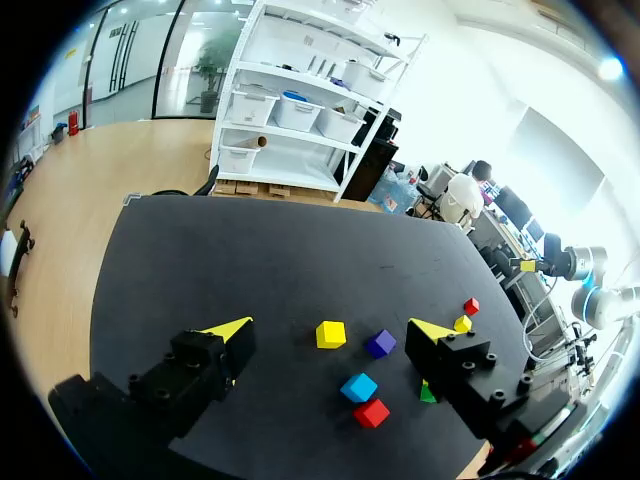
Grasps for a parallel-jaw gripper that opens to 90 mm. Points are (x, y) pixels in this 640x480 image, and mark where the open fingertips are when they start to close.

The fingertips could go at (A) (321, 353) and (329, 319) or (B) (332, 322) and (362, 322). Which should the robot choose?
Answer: A

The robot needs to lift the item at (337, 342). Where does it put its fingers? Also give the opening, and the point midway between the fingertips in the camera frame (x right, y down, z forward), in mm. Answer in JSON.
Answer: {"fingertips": [[311, 324], [344, 348]], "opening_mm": 58, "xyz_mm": [-3, 129, 275]}

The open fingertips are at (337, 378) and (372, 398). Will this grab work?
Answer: No

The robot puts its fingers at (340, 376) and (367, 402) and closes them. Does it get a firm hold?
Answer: No

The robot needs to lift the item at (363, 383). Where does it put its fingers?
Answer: [[337, 409], [368, 368]]

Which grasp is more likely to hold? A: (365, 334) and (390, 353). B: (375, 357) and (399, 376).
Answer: A

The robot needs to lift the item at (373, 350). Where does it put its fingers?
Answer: [[366, 334], [388, 356]]

